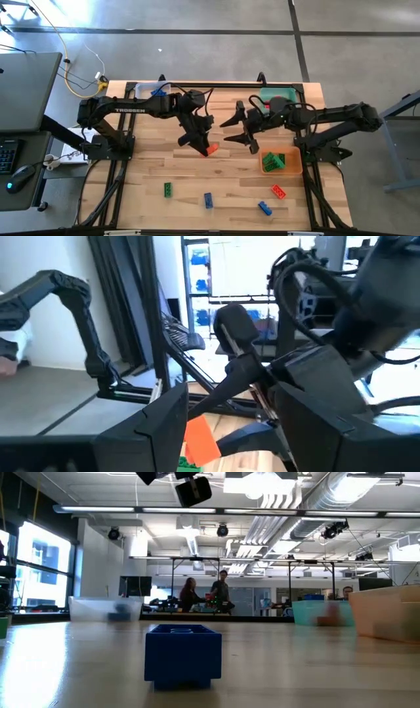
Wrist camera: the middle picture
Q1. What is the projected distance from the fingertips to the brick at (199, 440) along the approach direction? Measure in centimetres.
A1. I'd say 3 centimetres.

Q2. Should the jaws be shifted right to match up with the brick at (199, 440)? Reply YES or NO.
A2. NO

